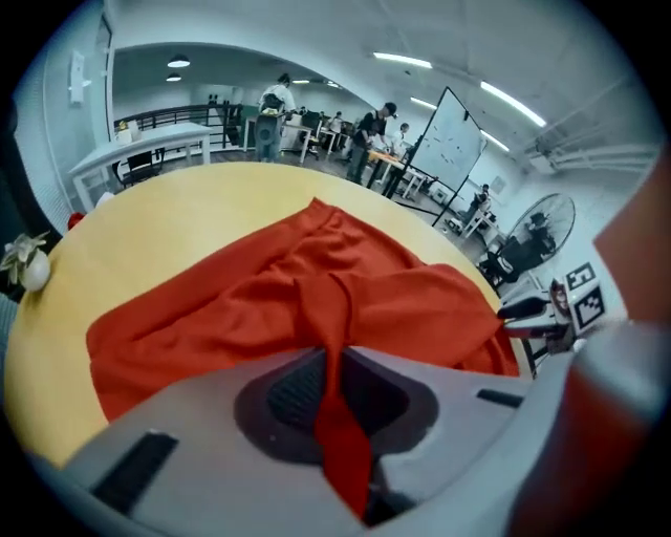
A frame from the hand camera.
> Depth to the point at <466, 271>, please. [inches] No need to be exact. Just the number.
13
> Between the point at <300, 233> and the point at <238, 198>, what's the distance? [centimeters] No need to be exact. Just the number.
16
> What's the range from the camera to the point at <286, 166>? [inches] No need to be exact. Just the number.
17
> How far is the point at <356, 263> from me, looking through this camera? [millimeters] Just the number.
188
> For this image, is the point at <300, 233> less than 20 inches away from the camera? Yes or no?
Yes
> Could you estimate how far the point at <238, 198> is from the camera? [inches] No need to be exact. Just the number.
10
